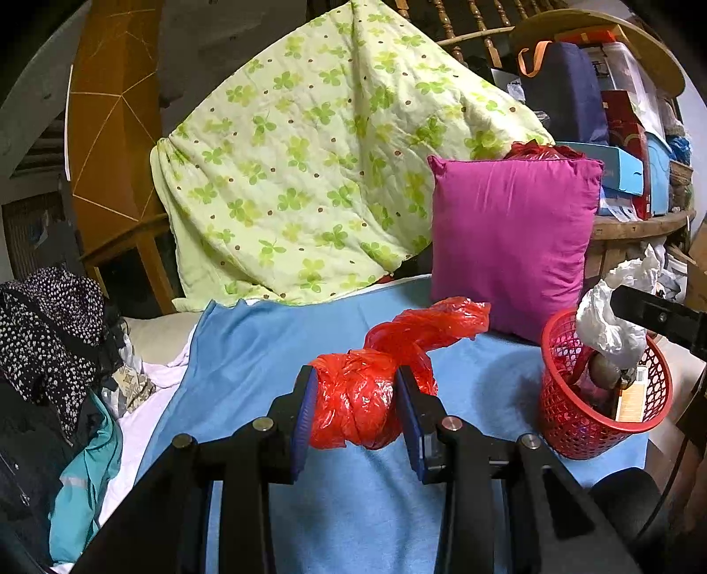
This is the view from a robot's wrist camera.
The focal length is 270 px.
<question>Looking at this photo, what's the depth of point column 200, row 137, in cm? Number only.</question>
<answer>85.6</answer>
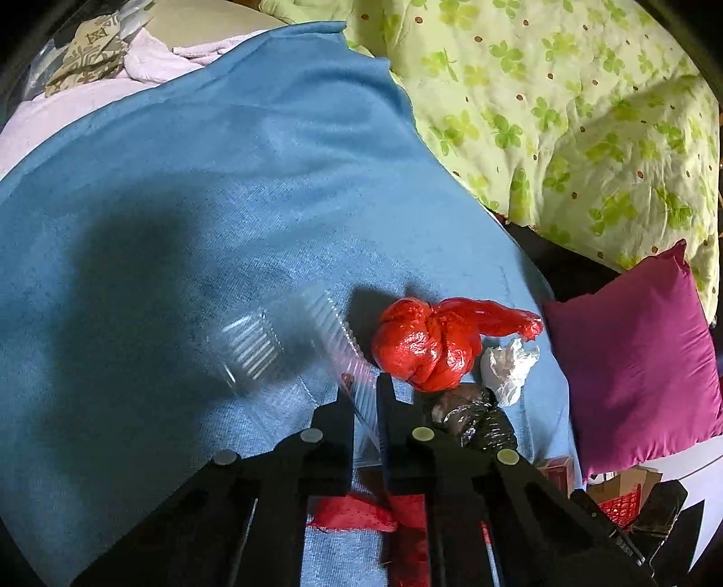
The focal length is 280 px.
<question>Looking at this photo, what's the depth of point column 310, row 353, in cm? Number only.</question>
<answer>15.1</answer>
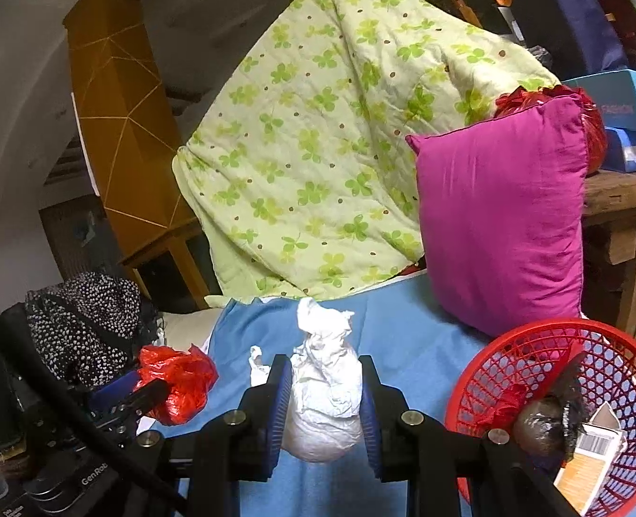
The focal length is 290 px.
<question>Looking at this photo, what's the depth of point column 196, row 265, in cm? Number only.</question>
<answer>122.1</answer>
